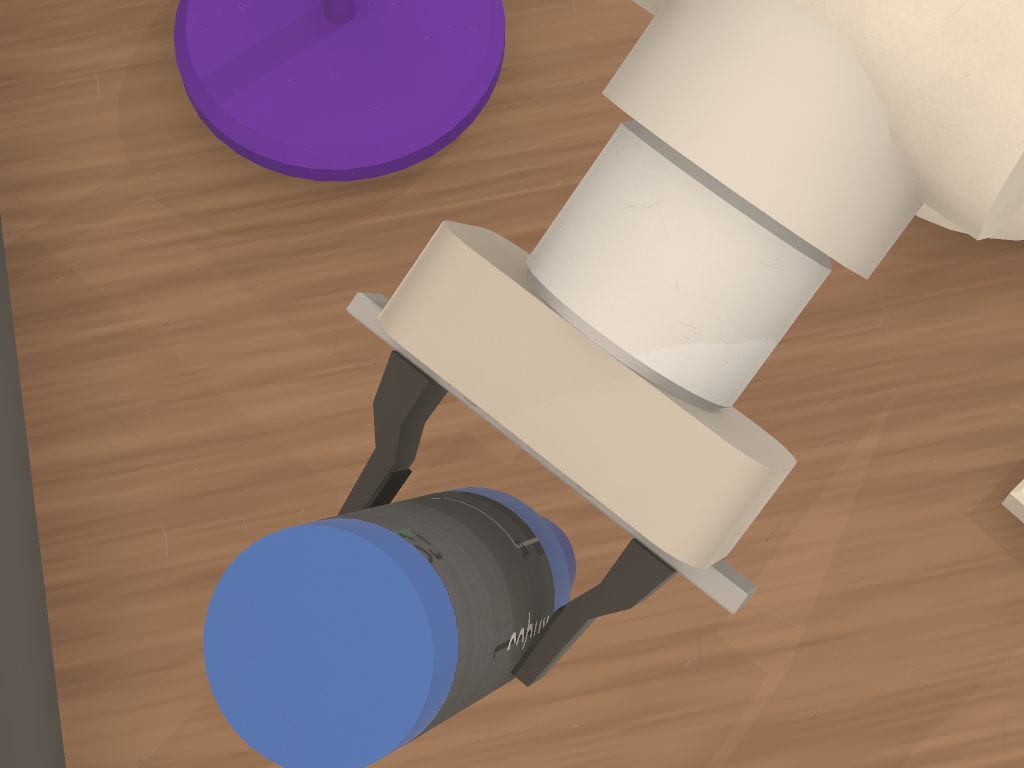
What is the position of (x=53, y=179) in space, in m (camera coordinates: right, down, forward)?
(-0.159, -0.071, 0.596)

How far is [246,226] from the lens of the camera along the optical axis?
1.933ft

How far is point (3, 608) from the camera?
1.564 ft

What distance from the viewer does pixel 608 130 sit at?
0.605 meters

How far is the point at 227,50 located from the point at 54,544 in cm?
18.1

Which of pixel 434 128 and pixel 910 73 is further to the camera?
pixel 434 128

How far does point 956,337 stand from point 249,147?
24.7cm

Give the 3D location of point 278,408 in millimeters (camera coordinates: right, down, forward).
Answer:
(-76, 8, 562)

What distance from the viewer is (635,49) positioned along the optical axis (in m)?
0.387

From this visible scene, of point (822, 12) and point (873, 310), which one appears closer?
point (822, 12)

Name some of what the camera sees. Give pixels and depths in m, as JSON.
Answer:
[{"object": "bottle", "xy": [380, 623], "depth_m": 0.349}]

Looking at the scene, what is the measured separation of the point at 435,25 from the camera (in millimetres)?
601

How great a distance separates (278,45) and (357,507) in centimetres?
23.4

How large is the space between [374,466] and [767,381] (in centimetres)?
18.9

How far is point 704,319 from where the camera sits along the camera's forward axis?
377 millimetres

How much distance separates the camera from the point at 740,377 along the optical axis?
0.391 metres

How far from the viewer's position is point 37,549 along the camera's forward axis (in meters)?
0.539

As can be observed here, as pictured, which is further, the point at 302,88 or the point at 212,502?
the point at 302,88
